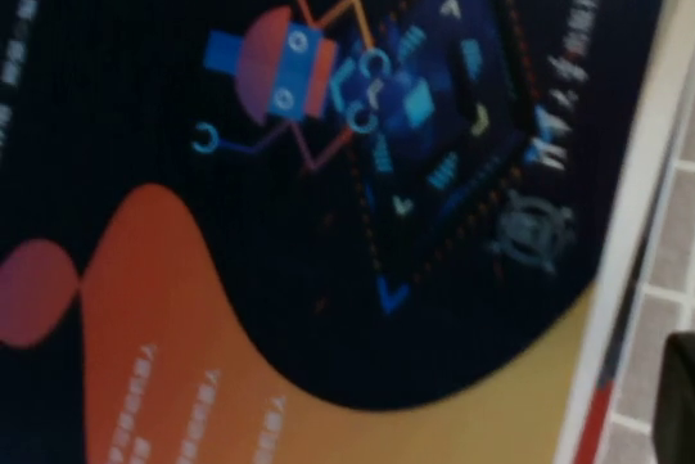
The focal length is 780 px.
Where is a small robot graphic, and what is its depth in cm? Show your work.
Pixel: (289, 63)
Edge pixels: (206, 48), (336, 85)
Span in pixels = sqrt((336 - 206)**2 + (85 - 48)**2) = 135 px
Actual span ~ 3.0 cm
Depth = focal length * actual span / span in pixels = 780 * 3.0 / 135 = 17.3 cm
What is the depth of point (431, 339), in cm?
15.6
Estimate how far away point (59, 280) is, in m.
0.172
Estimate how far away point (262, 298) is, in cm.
16.3
